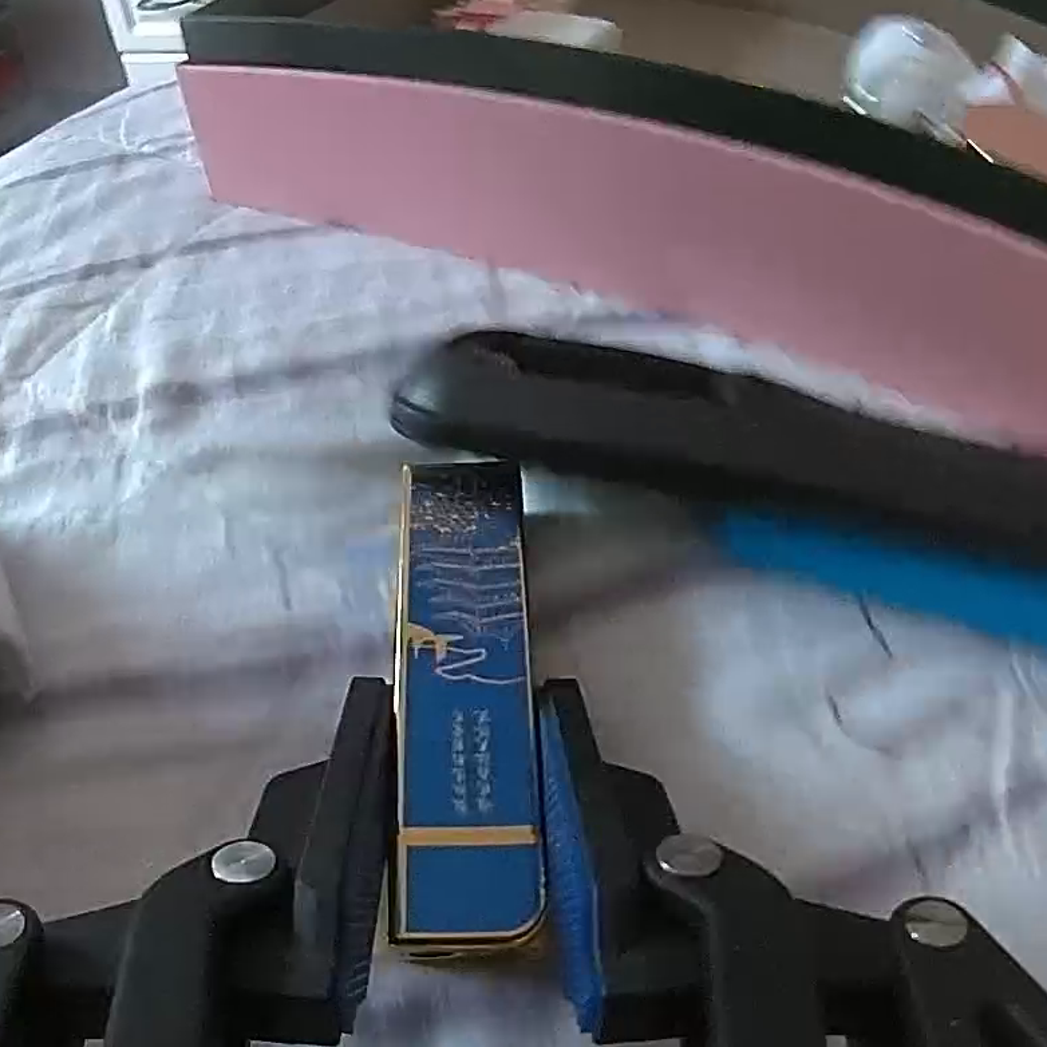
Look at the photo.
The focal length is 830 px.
Prompt: In the camera view, which way is the pink box located at (676, 213) from the thin blue box located at (469, 655): left or right?
Response: right

Prompt: Which vertical direction in the frame gets the pink box located at (676, 213) over to the thin blue box located at (469, 655)?
Response: down

Prompt: Compared with 50 millimetres, is the thin blue box located at (469, 655) narrower?
Response: yes

